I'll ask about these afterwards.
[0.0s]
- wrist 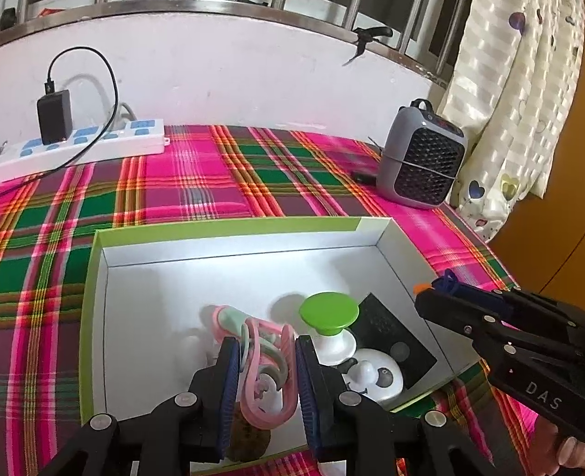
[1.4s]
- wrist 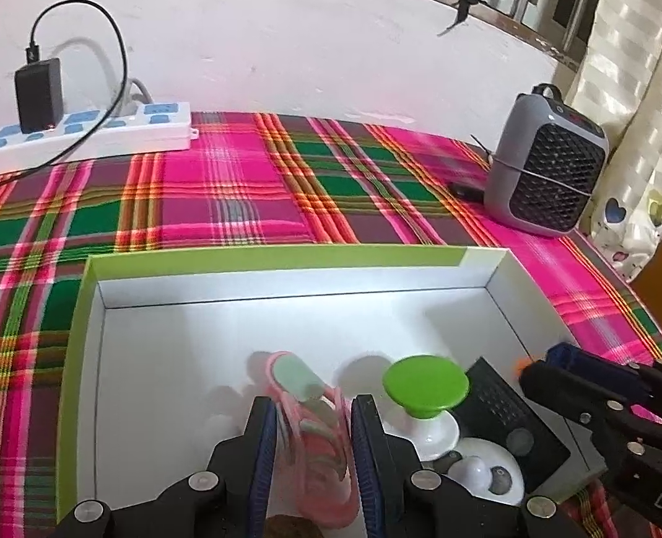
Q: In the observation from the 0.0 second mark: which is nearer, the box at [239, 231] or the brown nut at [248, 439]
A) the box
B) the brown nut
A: B)
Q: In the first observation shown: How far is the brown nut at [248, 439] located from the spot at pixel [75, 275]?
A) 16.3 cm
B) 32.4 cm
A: A)
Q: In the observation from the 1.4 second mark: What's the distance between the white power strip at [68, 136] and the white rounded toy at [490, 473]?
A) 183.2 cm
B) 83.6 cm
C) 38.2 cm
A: C)
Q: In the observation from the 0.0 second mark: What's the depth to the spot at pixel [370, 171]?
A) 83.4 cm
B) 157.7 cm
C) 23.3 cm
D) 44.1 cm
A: D)
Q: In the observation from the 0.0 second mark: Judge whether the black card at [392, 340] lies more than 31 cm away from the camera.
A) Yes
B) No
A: B)
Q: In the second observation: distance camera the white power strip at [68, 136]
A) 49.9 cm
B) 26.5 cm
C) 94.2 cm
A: B)
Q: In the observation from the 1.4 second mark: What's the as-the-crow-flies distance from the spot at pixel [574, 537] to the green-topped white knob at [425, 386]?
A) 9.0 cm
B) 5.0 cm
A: A)
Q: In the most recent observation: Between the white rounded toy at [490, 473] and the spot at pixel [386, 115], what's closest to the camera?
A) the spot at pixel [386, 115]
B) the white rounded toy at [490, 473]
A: B)
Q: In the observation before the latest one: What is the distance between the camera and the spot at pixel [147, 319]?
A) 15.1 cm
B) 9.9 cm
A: A)
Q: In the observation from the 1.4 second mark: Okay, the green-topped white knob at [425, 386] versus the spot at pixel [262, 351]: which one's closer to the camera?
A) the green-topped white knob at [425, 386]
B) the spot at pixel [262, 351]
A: A)
